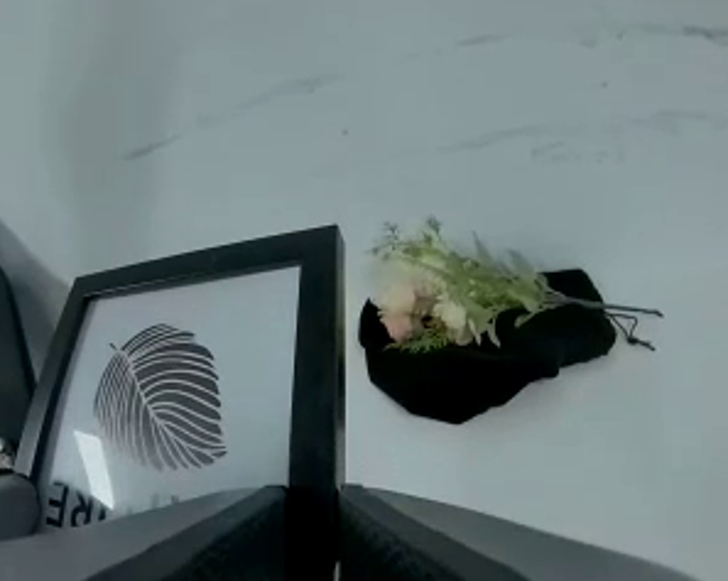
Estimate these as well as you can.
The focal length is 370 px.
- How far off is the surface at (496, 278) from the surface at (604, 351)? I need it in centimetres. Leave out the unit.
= 14.0
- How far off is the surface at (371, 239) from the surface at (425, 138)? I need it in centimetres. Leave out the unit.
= 14.3
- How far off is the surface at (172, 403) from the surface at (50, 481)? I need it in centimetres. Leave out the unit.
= 7.3
